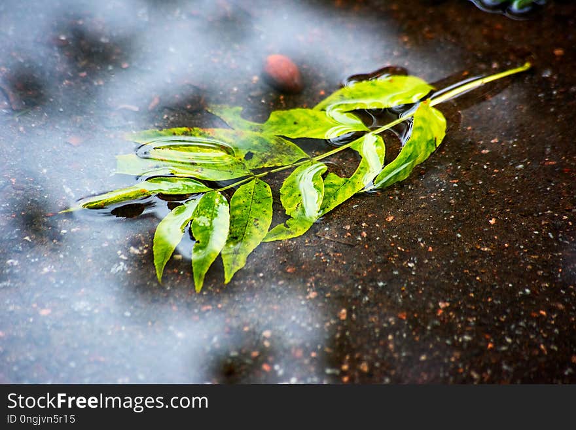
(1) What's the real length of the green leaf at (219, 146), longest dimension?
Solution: The estimate for the length of the green leaf at (219, 146) is 7.8 centimetres.
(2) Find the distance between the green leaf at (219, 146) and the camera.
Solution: The camera depth at the green leaf at (219, 146) is 29.9 centimetres.
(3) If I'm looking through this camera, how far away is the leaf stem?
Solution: The depth of the leaf stem is 31.7 centimetres.
